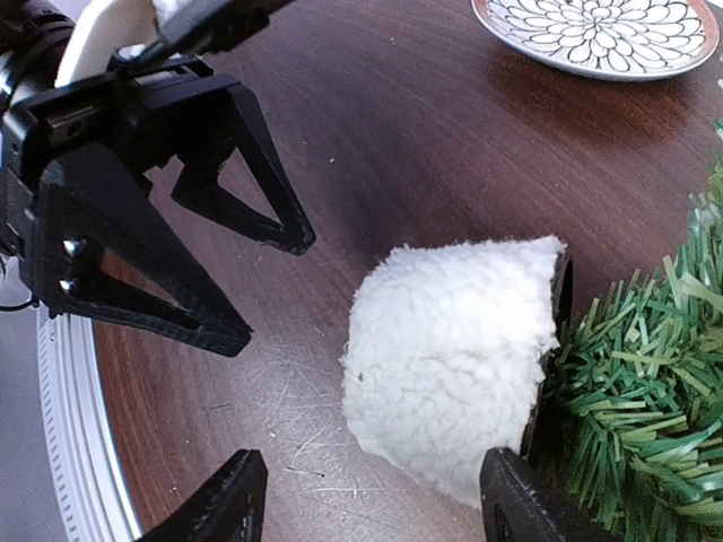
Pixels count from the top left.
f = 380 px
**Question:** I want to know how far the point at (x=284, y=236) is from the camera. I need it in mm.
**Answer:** 172 mm

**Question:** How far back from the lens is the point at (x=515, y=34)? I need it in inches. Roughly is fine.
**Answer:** 10 in

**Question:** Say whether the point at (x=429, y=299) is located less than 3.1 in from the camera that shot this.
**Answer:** no

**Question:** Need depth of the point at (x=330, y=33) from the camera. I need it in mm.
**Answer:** 369 mm

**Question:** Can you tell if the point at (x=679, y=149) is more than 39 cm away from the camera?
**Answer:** no

